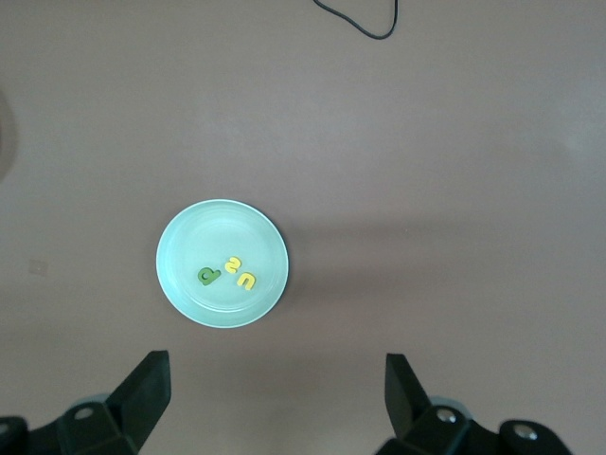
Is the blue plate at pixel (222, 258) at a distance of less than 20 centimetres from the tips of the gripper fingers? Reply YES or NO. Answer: NO
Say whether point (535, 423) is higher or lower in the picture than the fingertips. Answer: lower
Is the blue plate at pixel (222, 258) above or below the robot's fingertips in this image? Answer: above
